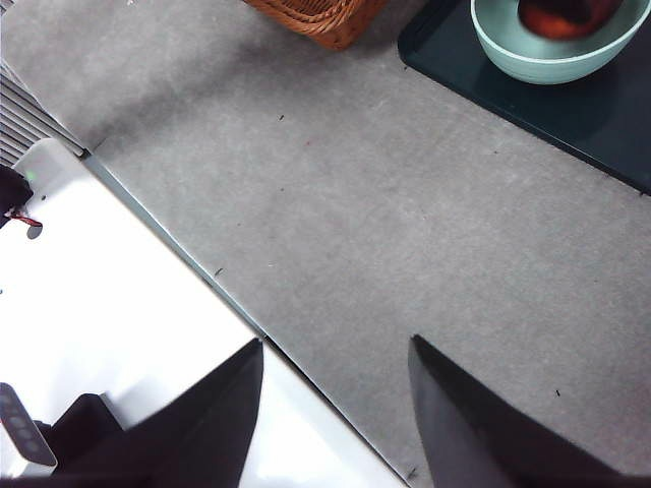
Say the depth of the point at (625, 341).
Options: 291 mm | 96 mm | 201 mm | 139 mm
291 mm
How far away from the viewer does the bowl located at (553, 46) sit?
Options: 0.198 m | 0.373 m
0.373 m
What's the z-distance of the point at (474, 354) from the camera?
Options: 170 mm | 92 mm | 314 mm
314 mm
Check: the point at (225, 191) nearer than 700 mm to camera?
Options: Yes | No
Yes
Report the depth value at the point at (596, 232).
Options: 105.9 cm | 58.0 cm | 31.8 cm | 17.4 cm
31.8 cm
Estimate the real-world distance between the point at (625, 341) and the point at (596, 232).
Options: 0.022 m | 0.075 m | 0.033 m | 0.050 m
0.075 m
